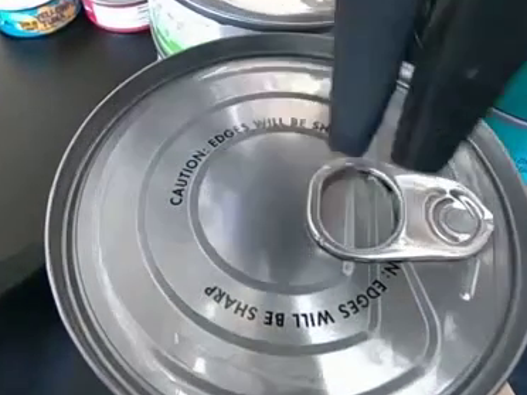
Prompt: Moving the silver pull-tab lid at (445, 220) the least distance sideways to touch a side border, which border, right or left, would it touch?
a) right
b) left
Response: a)

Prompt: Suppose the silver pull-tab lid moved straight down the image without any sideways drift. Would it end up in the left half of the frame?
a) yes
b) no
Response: b)

